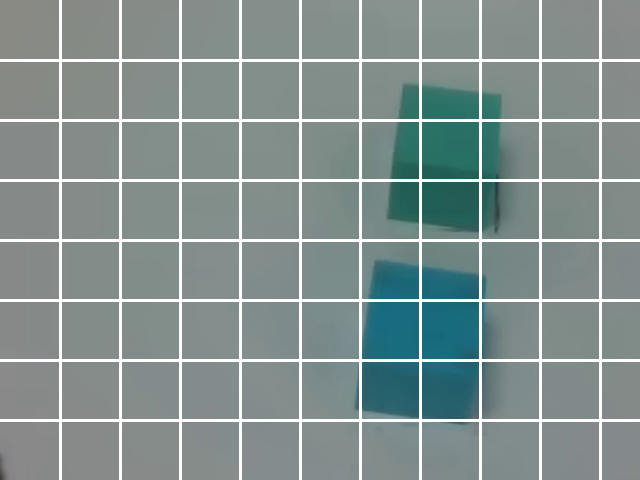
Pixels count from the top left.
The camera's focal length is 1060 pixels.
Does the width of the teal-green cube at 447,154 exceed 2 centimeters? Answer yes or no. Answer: yes
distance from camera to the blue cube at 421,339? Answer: 36.2 centimeters
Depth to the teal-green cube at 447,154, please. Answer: 39.9 centimeters
